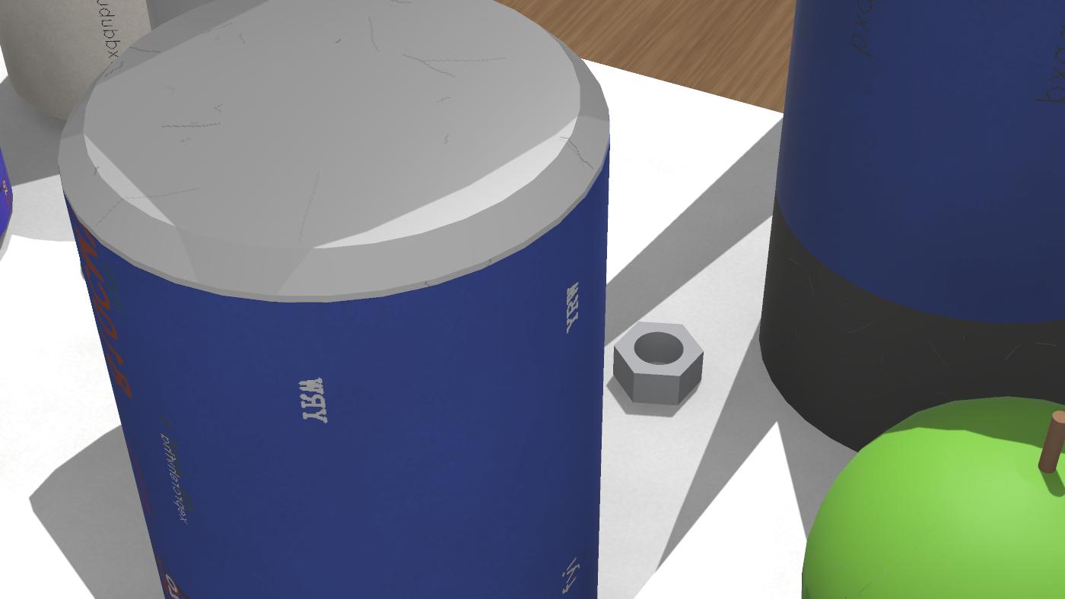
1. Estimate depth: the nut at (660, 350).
It's about 12.9 inches away.
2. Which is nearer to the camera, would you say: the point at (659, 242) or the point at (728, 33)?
It's the point at (659, 242).
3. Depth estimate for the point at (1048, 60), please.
That's 9.6 inches.
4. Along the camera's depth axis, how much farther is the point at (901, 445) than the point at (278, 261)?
Depth difference is 2.1 inches.
